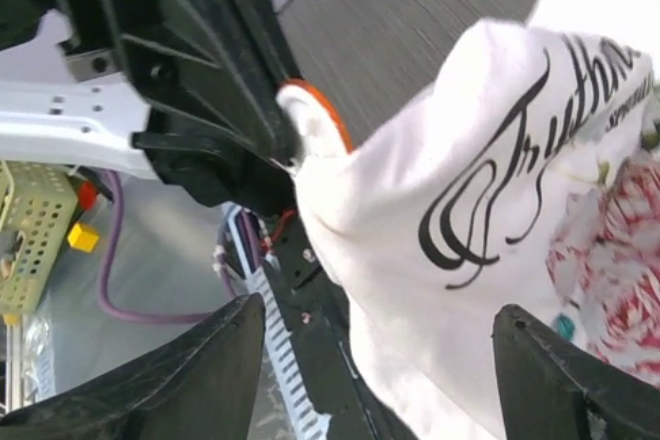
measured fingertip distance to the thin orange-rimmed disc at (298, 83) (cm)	7.5
